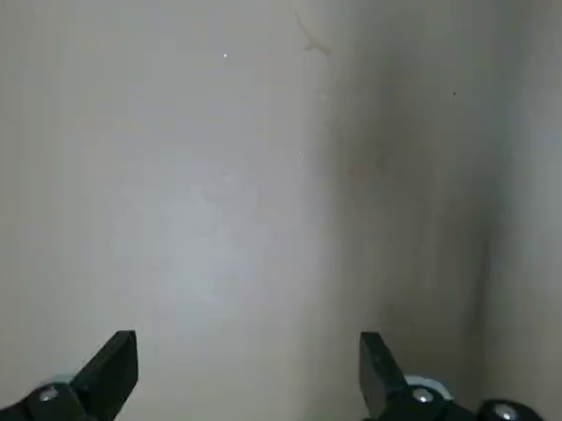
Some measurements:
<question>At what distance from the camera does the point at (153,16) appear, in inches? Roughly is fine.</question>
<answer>21 in or so.</answer>
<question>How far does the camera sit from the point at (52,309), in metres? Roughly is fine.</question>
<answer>About 0.60 m from the camera.</answer>
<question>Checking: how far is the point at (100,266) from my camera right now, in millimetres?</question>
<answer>About 592 mm from the camera.</answer>
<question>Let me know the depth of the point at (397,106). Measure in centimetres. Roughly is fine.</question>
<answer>It's about 55 cm away.</answer>
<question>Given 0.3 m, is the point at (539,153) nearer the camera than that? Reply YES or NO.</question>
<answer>NO.</answer>
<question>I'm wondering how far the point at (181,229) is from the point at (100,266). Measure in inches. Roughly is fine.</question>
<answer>6 in</answer>
